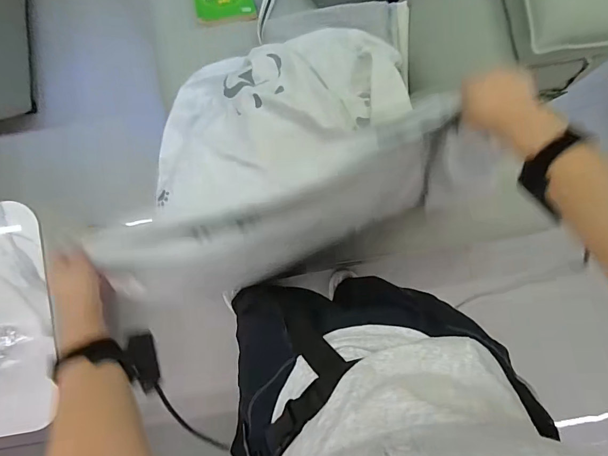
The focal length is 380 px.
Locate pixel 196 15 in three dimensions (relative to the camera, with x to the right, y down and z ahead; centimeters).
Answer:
(-26.3, -52.2, 96.9)

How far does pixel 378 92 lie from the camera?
76.3 centimetres

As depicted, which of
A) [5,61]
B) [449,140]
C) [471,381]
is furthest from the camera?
[5,61]

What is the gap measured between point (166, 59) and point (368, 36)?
52.7cm

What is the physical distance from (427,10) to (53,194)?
1426 mm

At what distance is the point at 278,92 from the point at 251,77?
10.3 centimetres

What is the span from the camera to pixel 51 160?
145.1 cm

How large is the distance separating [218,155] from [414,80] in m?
0.454

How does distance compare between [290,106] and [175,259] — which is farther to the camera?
[290,106]

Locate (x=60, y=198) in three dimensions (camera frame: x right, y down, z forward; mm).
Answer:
(-937, -113, 1502)

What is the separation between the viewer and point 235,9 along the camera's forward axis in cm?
96.5

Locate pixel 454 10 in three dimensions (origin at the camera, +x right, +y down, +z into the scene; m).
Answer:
(0.292, -0.418, 0.751)

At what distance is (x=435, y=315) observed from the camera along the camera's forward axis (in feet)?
1.863

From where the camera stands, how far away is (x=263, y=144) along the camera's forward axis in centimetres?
79.1

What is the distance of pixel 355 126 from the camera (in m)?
0.770

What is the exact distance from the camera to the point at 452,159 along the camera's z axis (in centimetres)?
56.1

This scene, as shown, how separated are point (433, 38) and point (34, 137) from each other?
1.383 m

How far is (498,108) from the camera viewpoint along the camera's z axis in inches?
17.75

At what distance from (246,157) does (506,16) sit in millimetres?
545

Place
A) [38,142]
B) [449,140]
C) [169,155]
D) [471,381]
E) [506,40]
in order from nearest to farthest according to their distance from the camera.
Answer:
[471,381] < [449,140] < [506,40] < [169,155] < [38,142]

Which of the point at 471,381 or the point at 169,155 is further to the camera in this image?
the point at 169,155

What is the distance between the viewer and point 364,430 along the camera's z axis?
0.918 feet

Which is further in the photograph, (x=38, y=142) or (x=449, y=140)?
(x=38, y=142)
